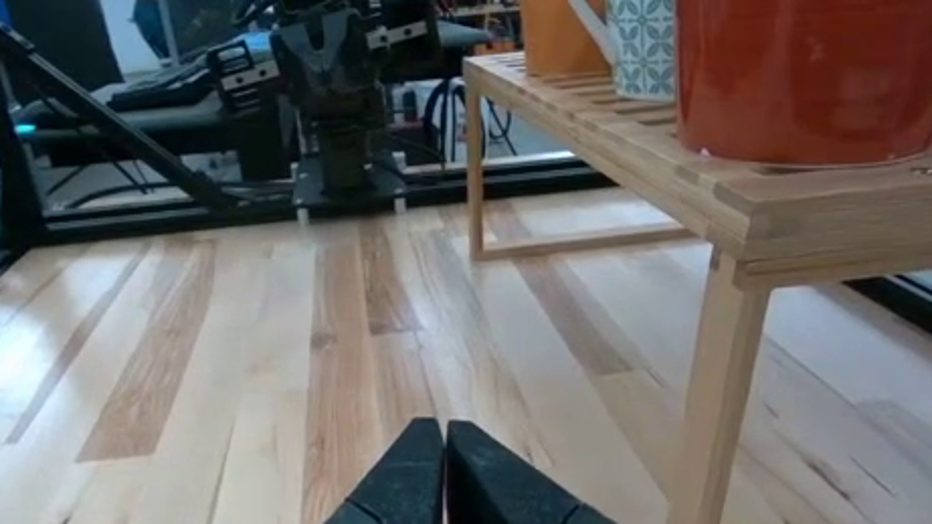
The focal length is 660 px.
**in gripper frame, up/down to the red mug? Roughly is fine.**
Roughly 67 millimetres up.

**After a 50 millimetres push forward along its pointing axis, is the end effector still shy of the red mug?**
yes

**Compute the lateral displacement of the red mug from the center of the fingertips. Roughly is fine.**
My estimate is 115 millimetres to the right.

